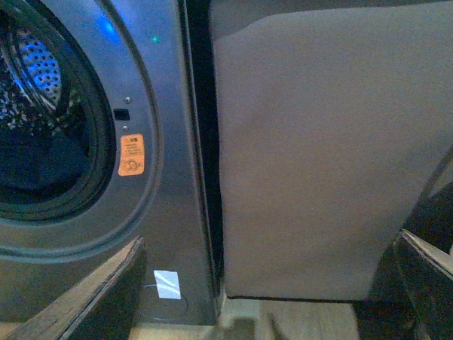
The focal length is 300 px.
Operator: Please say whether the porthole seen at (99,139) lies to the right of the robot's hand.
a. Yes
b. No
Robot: b. No
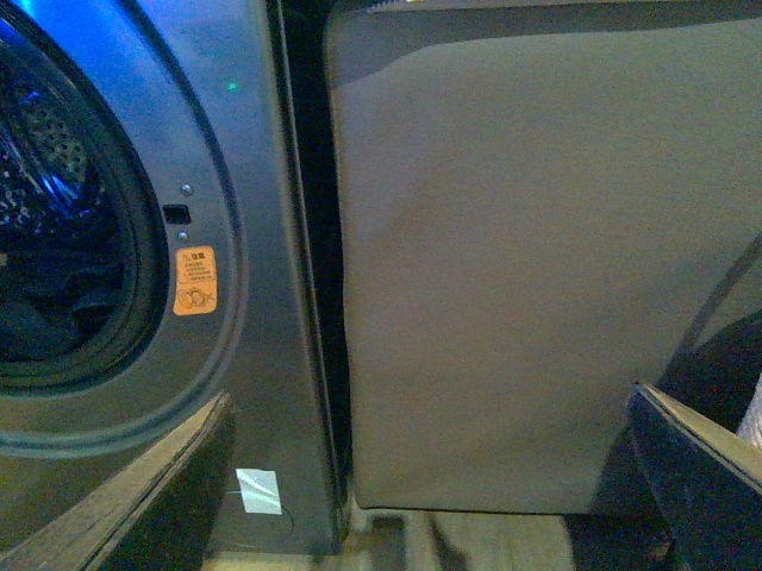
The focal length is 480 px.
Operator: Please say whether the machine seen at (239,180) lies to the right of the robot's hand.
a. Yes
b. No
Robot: b. No
